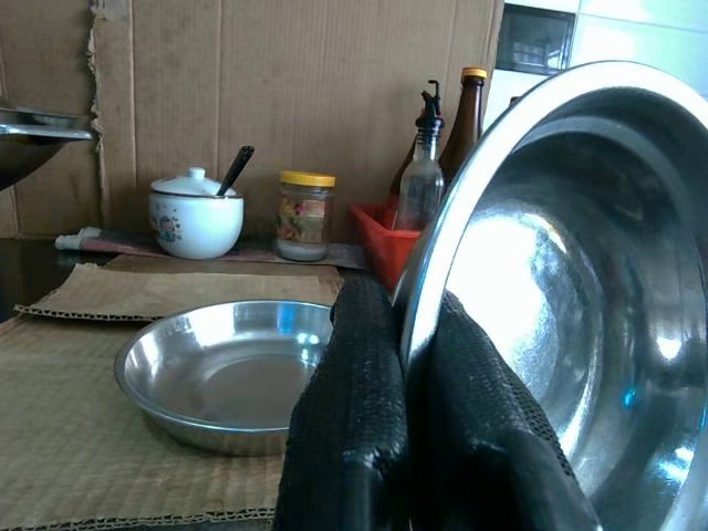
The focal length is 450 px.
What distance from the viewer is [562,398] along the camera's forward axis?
0.510 feet

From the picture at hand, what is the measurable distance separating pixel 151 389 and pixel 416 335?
0.732 feet

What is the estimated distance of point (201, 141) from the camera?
2.062 feet

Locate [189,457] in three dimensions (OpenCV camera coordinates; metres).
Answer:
(-0.078, 0.093, 0.211)

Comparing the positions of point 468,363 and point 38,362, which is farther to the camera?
point 38,362

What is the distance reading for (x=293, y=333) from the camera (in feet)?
1.110

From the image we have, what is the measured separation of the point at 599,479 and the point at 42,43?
733 mm

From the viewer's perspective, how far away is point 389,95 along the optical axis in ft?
2.149

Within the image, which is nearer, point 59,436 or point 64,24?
point 59,436

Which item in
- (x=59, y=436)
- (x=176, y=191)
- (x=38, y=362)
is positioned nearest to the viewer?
(x=59, y=436)

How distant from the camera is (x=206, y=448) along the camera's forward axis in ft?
0.704

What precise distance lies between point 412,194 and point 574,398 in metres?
0.376

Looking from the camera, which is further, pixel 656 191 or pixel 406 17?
pixel 406 17

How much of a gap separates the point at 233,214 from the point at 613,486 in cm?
49.8

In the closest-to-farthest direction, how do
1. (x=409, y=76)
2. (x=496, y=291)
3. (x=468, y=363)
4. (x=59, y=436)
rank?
(x=468, y=363) < (x=496, y=291) < (x=59, y=436) < (x=409, y=76)

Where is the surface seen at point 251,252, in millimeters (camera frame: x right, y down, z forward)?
(-142, -9, 613)

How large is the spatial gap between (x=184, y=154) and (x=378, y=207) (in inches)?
11.40

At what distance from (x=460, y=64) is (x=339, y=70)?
18.1 centimetres

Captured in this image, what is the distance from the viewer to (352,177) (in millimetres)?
674

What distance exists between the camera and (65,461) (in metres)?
0.202

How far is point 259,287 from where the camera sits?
1.507ft

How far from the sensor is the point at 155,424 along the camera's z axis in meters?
0.236

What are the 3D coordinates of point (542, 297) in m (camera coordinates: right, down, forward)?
(0.062, 0.012, 0.149)
